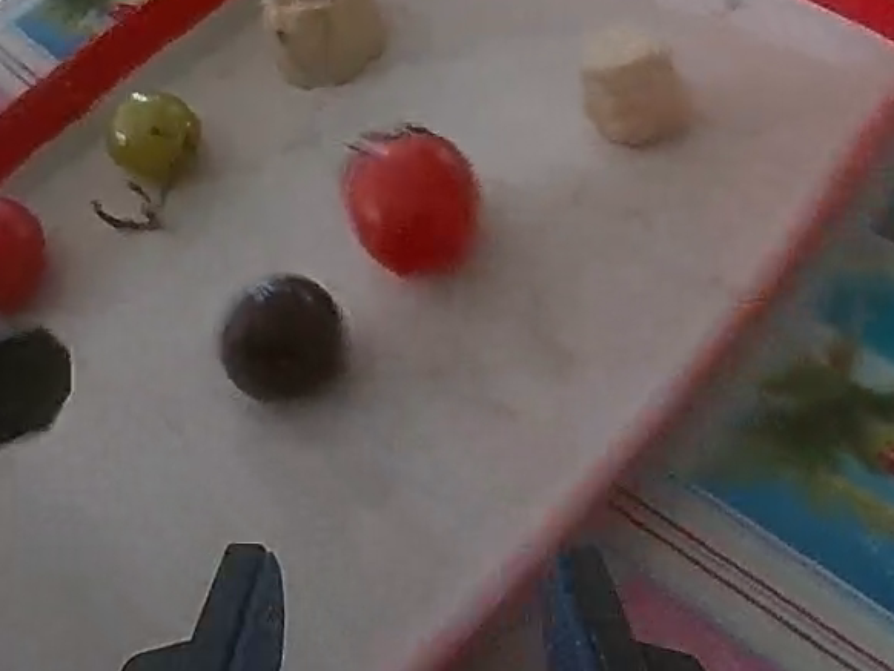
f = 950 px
<question>Does the stalked oval red tomato located at (404, 185) have a width smaller than 0.05 m?</question>
<answer>yes</answer>
<question>camera frame: the location of the dark purple round fruit located at (284, 344) relative to the stalked oval red tomato located at (404, 185), as left/right, up/down, forward/back distances?</question>
<answer>left: 0.02 m, down: 0.03 m, back: 0.01 m</answer>
<question>Is the dark purple round fruit located at (284, 344) wider than 0.059 m across?</question>
<answer>no</answer>
